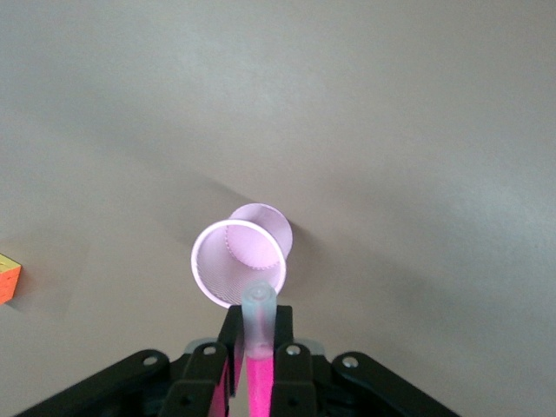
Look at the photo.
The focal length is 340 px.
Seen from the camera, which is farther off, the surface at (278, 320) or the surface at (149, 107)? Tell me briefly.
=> The surface at (149, 107) is deeper.
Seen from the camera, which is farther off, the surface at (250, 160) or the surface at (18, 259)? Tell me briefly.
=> The surface at (18, 259) is deeper.
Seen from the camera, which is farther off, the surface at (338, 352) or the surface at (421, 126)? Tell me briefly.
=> The surface at (338, 352) is deeper.
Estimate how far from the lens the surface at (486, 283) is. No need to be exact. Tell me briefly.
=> About 37 centimeters.
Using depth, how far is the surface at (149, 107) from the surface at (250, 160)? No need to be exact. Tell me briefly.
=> Best guess: 13 centimeters.
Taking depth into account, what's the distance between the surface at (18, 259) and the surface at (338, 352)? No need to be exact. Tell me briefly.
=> Around 45 centimeters, point to point.
